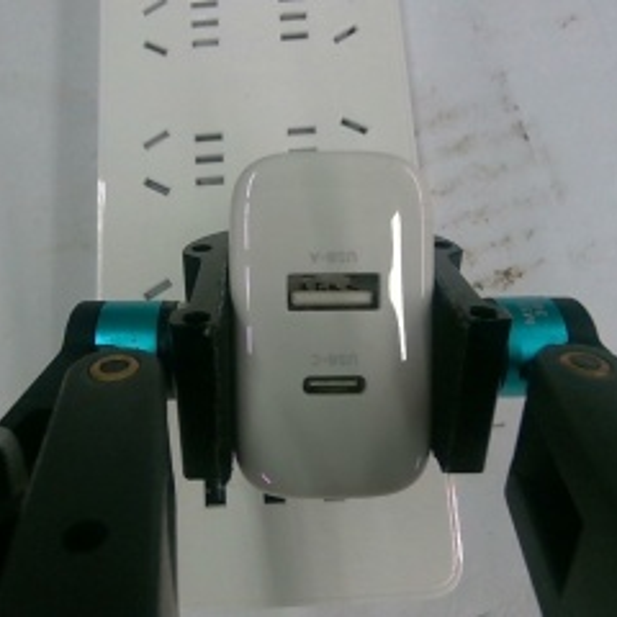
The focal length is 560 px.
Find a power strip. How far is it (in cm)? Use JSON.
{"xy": [240, 83], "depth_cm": 15.5}
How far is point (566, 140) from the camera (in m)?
0.18
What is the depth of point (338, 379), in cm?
9.1
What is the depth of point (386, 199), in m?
0.09
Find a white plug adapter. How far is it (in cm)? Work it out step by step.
Position in the image: (330, 209)
Opposite edges: (331, 152), (331, 497)
Apparent size = 497 - 152 = 345 px
Real size ~ 5.7 cm
Distance = focal length * real size / apparent size = 560 * 5.7 / 345 = 9.3 cm
